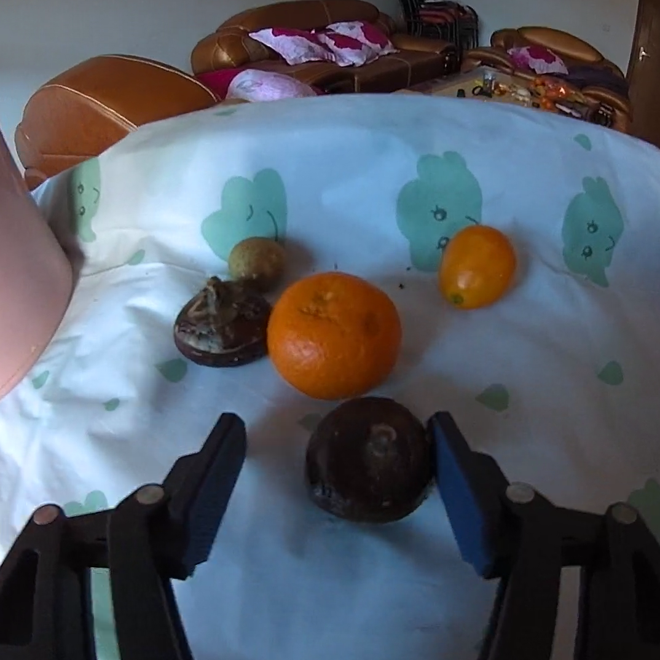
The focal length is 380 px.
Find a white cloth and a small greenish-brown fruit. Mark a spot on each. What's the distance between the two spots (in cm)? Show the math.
White cloth: pixel (467, 165), depth ≈ 16.3 cm
Small greenish-brown fruit: pixel (257, 259), depth ≈ 16.1 cm
Difference across the image ≈ 11.0 cm
Depth difference = 16.3 - 16.1 = 0.2 cm
Total distance = √(difference across the image² + depth difference²) = √(11.0² + 0.2²) = 11.0 cm
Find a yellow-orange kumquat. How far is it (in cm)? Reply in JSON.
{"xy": [477, 266], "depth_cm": 14.6}
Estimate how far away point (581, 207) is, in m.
0.165
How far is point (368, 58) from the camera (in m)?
2.041
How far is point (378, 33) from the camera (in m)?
2.250
